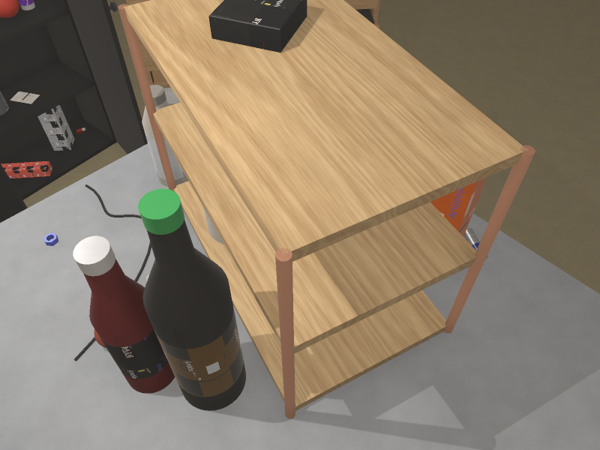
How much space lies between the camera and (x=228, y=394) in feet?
1.839

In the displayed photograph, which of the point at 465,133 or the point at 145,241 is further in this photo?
the point at 145,241

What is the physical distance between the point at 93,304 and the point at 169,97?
1.632m

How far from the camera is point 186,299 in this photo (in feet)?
1.382

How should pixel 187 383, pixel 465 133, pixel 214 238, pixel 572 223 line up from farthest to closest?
pixel 572 223, pixel 214 238, pixel 187 383, pixel 465 133

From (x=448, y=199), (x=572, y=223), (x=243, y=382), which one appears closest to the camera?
(x=243, y=382)

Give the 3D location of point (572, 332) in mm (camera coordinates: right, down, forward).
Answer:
(337, 133, 638)

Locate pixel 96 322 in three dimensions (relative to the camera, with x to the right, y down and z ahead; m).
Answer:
(-0.190, 0.091, 0.481)

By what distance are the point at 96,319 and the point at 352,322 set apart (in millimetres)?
238

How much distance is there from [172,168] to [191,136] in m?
0.143

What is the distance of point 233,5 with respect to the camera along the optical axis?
1.694 ft

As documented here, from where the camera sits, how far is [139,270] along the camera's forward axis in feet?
2.292

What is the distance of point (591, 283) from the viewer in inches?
65.17

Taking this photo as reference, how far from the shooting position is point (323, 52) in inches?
19.95

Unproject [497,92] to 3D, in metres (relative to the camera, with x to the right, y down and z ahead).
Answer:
(0.888, -0.595, 2.316)

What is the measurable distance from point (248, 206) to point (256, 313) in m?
0.283

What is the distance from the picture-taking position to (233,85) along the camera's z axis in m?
0.472

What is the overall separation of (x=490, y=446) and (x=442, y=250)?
219 mm

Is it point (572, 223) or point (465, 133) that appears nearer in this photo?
point (465, 133)

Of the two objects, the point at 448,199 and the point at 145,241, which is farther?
the point at 145,241

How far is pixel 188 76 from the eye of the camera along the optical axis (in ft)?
1.580

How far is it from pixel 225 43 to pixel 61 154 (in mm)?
1747

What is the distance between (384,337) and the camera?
61.9cm
